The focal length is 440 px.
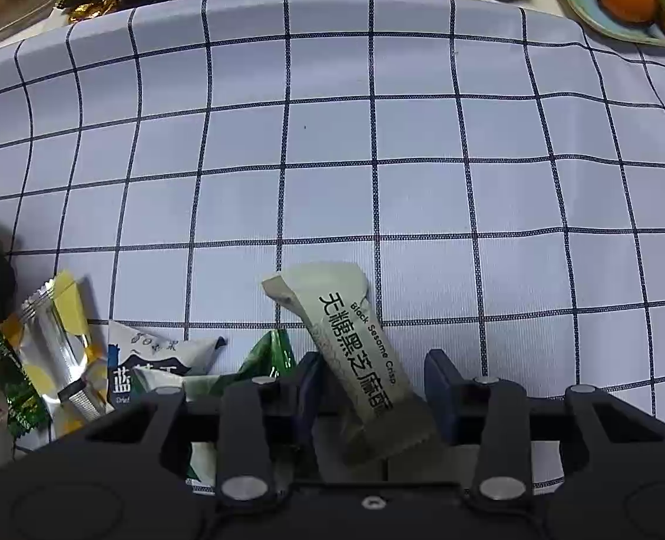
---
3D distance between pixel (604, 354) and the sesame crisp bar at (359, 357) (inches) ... 4
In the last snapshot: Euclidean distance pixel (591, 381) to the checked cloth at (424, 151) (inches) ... 5
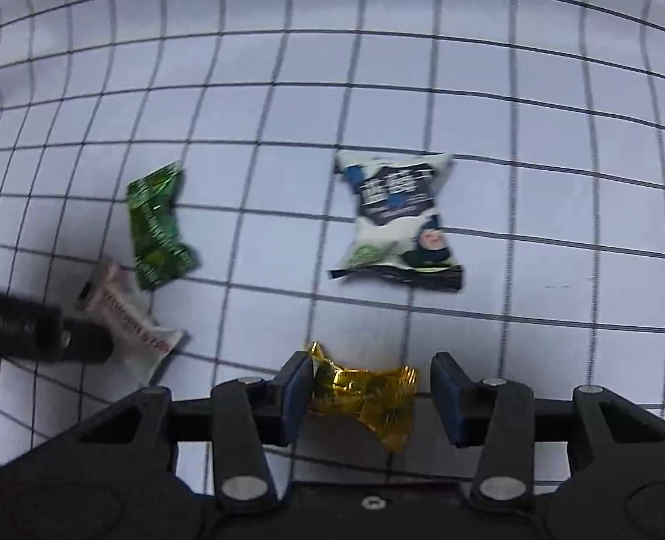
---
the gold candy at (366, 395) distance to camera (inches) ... 7
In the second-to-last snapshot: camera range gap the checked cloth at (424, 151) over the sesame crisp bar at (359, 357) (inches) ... 2
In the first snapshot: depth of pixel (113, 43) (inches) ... 7
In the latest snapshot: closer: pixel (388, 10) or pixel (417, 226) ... pixel (417, 226)
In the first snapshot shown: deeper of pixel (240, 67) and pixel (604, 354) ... pixel (240, 67)
